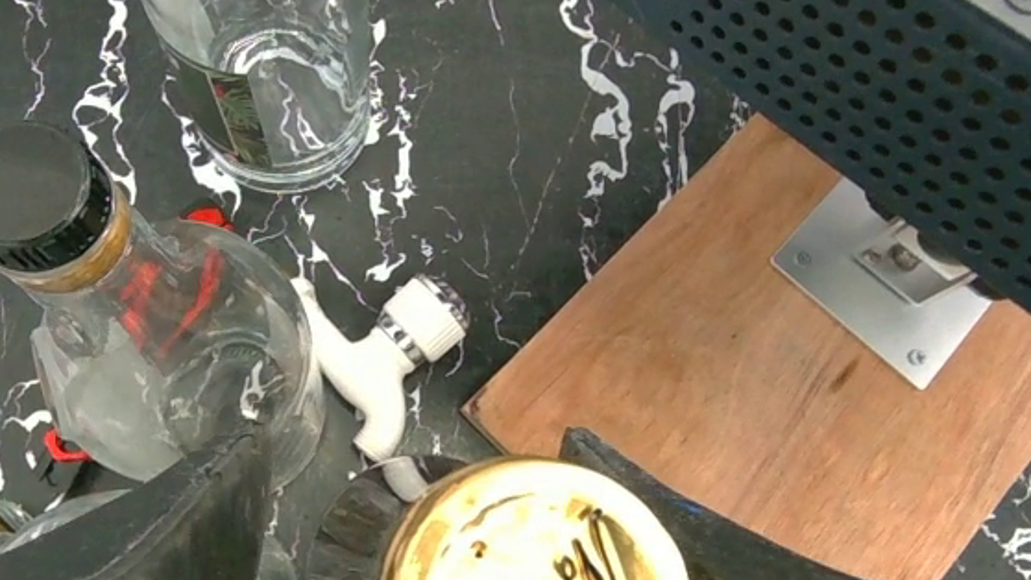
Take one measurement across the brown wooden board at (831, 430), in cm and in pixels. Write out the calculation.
True size ≈ 22.1 cm
Endpoints: (608, 264), (973, 536)
Size in pixels = √((973 − 608)² + (536 − 264)²) = 455 px
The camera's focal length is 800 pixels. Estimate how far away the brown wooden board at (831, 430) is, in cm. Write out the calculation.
Depth = focal length × true size ÷ size in pixels = 800 × 22.1 ÷ 455 = 38.9 cm
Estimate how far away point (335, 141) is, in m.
0.39
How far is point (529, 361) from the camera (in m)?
0.40
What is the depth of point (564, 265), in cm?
42.3
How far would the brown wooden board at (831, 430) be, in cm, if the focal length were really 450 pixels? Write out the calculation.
Depth = focal length × true size ÷ size in pixels = 450 × 22.1 ÷ 455 = 21.9 cm
